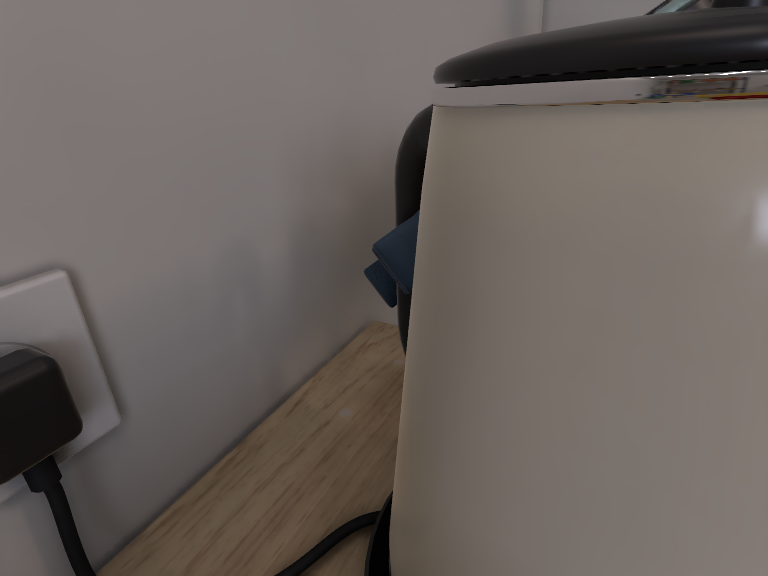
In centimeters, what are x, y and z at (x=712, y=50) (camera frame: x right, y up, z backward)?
(4.6, 3.3, -6.2)

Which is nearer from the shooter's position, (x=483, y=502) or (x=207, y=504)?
(x=483, y=502)

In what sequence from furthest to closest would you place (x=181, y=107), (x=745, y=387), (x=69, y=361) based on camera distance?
(x=181, y=107) > (x=69, y=361) > (x=745, y=387)

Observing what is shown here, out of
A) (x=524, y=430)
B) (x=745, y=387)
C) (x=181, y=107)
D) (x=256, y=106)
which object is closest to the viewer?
(x=745, y=387)

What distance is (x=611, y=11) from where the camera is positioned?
0.927 metres

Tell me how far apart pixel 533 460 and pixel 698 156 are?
6.5 cm

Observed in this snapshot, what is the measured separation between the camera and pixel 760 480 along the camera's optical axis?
7.8 cm

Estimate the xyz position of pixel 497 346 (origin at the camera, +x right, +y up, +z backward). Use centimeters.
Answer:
(2.4, -1.3, -9.5)

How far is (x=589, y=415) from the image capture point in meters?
0.085

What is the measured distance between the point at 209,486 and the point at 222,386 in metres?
0.060

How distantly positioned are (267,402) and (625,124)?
0.315 meters

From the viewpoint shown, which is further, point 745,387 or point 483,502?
point 483,502

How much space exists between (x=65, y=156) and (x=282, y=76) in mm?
155

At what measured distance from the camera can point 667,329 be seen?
0.075 meters

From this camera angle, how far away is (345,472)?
275 mm

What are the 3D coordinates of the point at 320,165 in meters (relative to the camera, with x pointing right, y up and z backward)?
(-0.050, 0.097, -0.352)

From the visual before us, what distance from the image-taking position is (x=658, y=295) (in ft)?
0.242

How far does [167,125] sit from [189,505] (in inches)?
8.39

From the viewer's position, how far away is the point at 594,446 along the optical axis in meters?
0.086

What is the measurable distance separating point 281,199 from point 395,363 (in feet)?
0.545

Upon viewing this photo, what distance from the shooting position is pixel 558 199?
0.260ft

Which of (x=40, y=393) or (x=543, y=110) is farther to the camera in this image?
(x=40, y=393)

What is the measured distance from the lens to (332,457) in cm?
28.7
